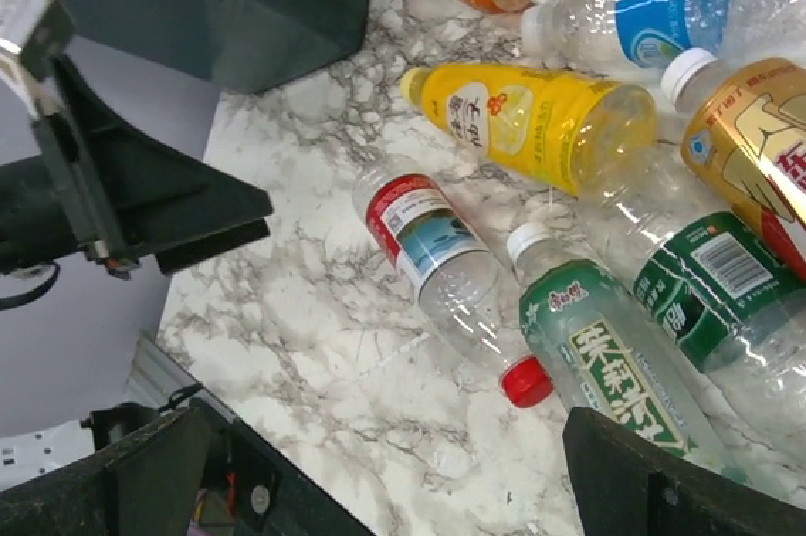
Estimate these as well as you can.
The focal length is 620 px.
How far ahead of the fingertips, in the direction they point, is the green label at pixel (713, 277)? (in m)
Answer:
I'd say 0.126 m.
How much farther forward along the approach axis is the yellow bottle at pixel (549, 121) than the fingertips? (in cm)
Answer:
About 24.1 cm.
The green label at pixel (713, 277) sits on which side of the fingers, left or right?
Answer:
Easy: right.
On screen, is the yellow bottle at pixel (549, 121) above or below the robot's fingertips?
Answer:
In the picture, the yellow bottle at pixel (549, 121) is above the robot's fingertips.
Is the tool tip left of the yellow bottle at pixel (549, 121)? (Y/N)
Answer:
Y
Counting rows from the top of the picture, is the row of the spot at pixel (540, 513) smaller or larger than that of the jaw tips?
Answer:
The row number is larger for the spot at pixel (540, 513).
